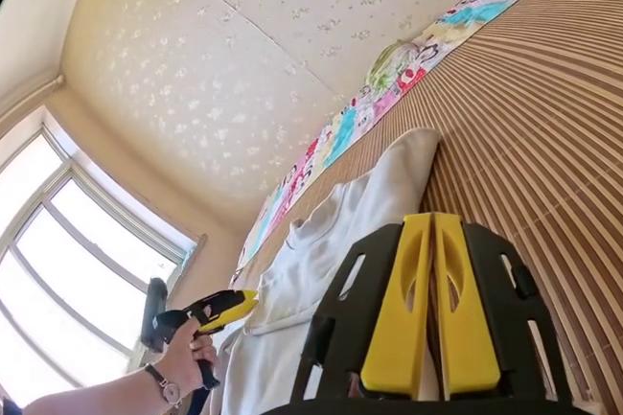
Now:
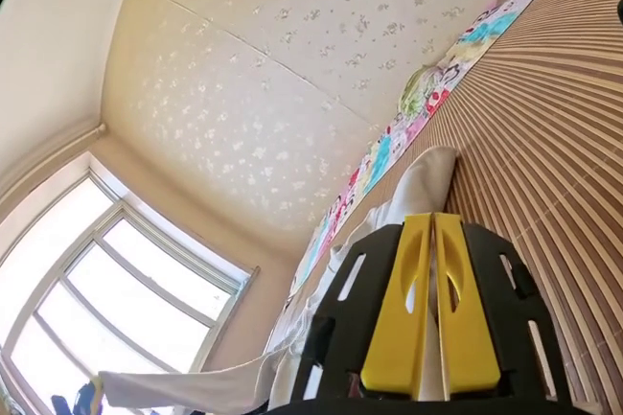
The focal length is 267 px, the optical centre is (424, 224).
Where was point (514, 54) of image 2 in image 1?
[505, 44]
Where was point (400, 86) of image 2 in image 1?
[370, 58]
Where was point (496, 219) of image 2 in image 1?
[487, 213]
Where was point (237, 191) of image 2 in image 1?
[188, 153]
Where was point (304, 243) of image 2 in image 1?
[254, 213]
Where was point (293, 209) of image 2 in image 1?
[245, 176]
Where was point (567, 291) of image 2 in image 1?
[571, 294]
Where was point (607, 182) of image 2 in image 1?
[609, 193]
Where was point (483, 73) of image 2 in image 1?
[468, 58]
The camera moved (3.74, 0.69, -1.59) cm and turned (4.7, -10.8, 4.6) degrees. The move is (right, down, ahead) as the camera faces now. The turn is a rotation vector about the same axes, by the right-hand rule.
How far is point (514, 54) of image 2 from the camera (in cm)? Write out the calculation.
Same point in image 1: (505, 44)
Lens distortion: too large to triangulate
Estimated depth ~ 48.0 cm
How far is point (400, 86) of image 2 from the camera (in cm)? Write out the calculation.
Same point in image 1: (370, 58)
Lens distortion: too large to triangulate
Estimated depth ~ 159.7 cm
